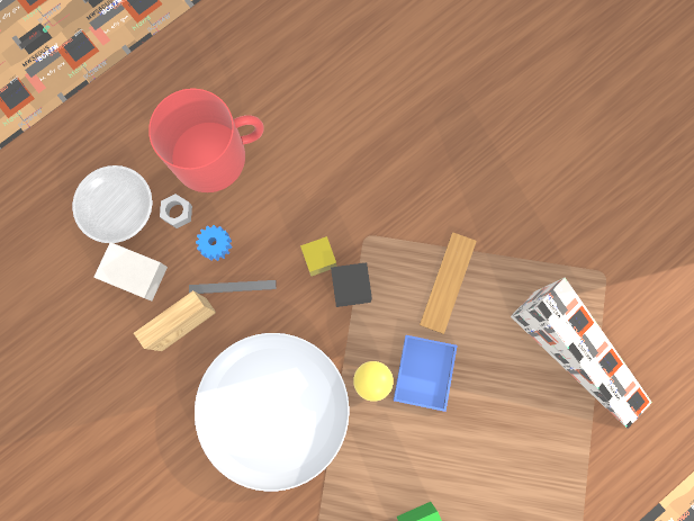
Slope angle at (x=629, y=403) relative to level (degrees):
31
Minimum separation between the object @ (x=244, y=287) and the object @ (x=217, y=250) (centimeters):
2.7
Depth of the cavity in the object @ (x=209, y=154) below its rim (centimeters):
8.8
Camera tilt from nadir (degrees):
10
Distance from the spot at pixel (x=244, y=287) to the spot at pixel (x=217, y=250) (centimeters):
5.2
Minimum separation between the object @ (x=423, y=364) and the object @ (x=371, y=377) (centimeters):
0.7
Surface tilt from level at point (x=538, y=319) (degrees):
89
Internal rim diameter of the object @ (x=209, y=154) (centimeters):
8.6
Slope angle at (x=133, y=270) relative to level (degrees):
0
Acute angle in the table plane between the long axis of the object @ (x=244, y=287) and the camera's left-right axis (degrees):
3
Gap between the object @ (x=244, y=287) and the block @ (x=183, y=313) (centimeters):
0.6
